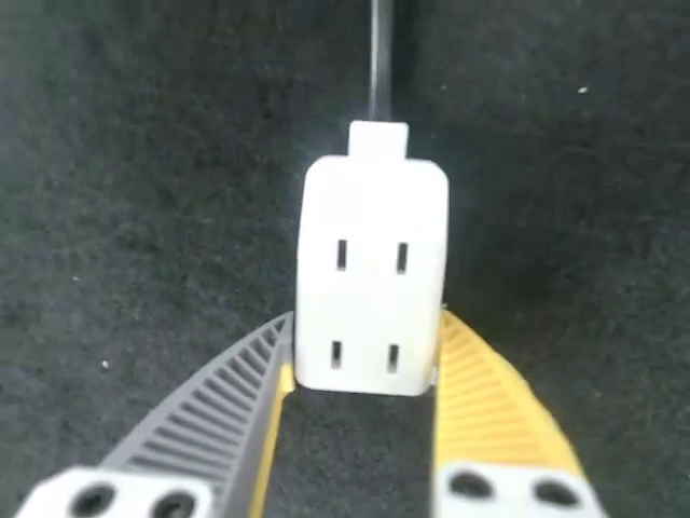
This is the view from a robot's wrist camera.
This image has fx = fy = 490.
**Question:** Tell me the distance from the viewpoint to pixel column 135, row 336. Answer in inches.
**Answer:** 5.1

**Question:** Camera-to-pixel column 595, row 77 range in inches?
**Answer:** 3.9

**Question:** Pixel column 595, row 77 to pixel column 135, row 336, how far in inches?
**Answer:** 4.9

